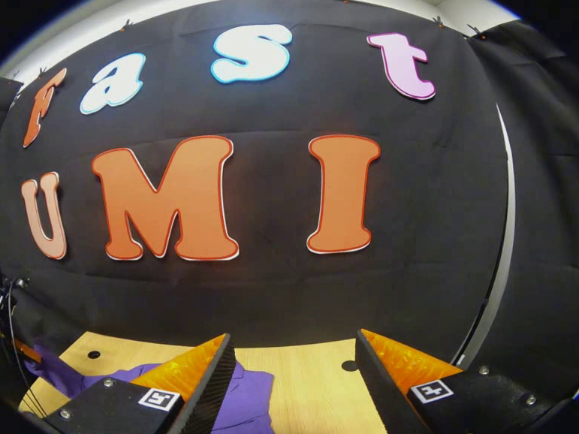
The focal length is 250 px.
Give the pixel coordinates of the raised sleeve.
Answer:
(55, 369)

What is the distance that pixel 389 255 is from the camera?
1.958 feet

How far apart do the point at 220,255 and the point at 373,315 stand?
1.679ft

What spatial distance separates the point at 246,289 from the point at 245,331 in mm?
190

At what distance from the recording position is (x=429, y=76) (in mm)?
499

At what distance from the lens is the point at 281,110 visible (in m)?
0.48

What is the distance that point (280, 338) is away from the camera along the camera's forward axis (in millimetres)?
660

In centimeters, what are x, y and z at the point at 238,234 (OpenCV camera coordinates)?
(-11.2, 4.3, 51.8)

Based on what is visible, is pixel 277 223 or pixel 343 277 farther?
pixel 343 277

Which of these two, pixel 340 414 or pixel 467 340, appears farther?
pixel 467 340

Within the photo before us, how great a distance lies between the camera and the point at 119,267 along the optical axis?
1.659ft

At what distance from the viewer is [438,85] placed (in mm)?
507

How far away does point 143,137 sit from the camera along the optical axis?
0.45 meters

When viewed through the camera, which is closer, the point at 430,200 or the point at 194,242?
the point at 194,242

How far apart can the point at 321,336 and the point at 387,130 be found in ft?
2.31

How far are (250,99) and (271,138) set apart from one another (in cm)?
11.6

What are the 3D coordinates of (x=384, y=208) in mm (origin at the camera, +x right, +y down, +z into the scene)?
(234, -27, 559)

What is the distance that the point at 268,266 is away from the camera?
55.4 cm
